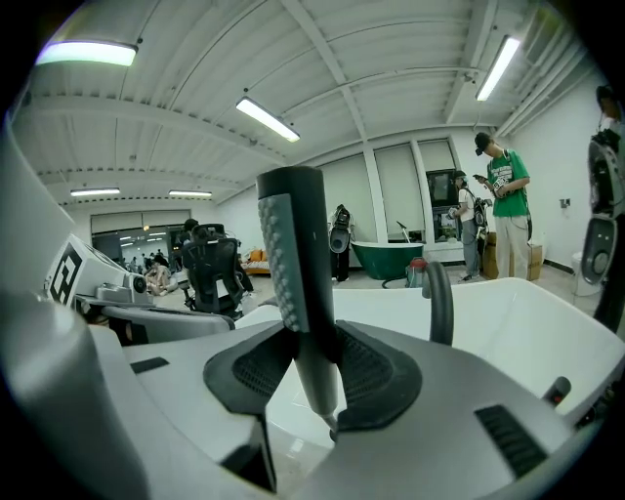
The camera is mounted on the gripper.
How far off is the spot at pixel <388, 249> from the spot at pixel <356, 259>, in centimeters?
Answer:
approx. 100.8 centimeters
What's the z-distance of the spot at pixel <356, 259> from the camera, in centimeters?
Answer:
approx. 318.4 centimeters
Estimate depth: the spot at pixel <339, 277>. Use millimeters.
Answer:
approx. 2717 millimeters
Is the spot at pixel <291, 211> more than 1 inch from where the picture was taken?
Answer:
yes
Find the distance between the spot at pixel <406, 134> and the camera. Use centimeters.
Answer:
approx. 228.4 centimeters
